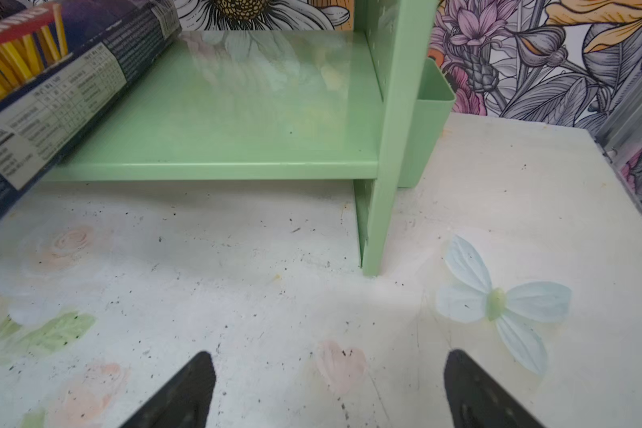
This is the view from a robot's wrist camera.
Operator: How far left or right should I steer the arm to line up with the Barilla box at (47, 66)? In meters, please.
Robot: left: 0.141m
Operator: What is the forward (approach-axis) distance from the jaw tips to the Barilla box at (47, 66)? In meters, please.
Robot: 0.093m
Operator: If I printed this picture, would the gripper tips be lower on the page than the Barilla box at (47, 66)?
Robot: yes
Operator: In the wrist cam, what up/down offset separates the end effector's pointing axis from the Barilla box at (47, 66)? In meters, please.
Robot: up: 0.088m
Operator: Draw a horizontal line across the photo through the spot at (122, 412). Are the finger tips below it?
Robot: no
